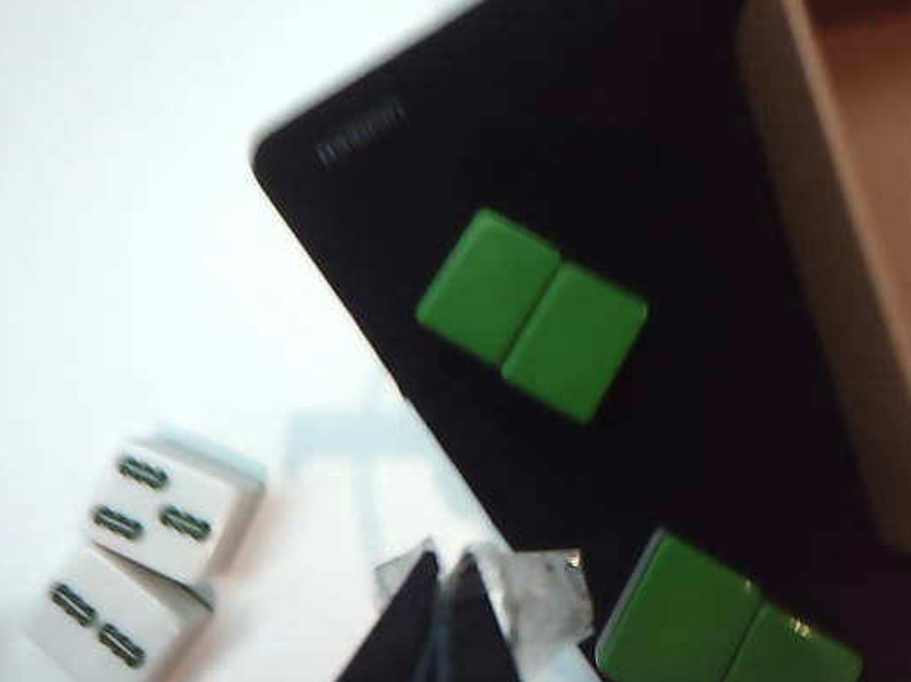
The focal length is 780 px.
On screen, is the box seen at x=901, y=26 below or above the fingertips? Above.
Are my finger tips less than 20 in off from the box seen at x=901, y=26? Yep.
